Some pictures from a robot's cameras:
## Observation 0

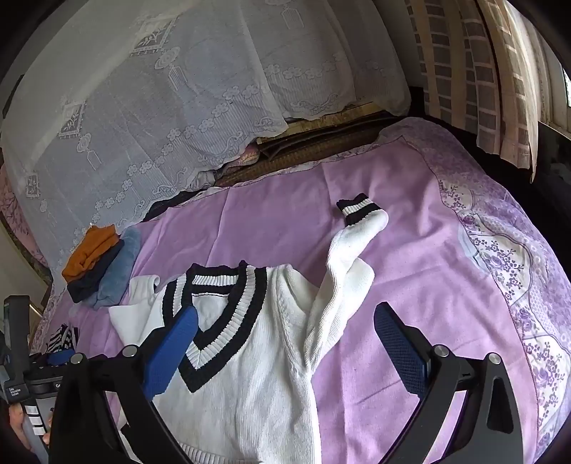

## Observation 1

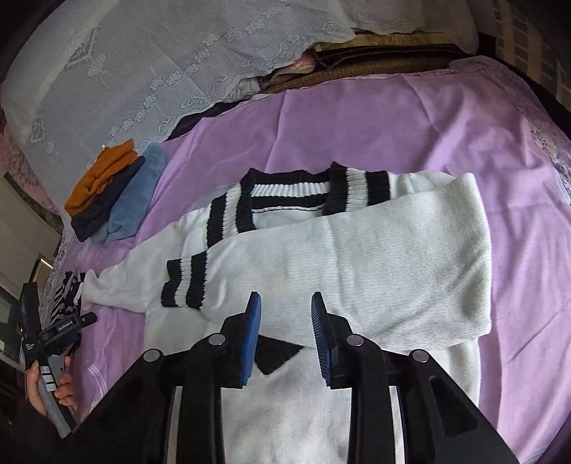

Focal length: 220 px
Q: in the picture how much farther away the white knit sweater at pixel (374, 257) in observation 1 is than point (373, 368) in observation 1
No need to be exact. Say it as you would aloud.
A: Four inches
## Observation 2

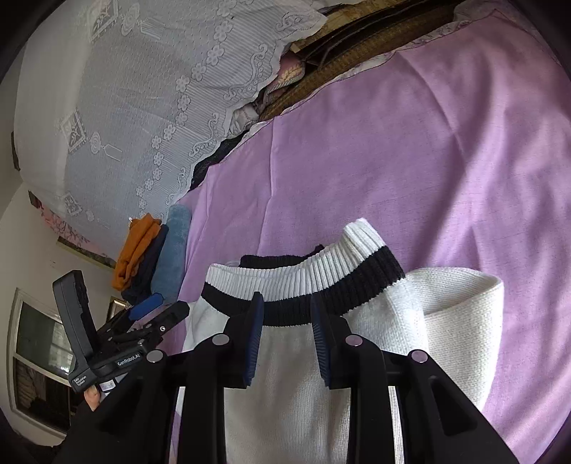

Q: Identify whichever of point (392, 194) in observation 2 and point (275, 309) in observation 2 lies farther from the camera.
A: Point (275, 309) in observation 2
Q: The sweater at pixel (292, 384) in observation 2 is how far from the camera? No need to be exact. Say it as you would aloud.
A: Six inches
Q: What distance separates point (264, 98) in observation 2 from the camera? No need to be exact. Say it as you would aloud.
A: Seventeen inches
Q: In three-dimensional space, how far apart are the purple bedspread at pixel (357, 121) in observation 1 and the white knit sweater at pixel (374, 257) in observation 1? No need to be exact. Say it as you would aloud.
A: Ten inches
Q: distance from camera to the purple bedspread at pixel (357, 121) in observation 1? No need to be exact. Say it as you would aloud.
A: Twelve inches
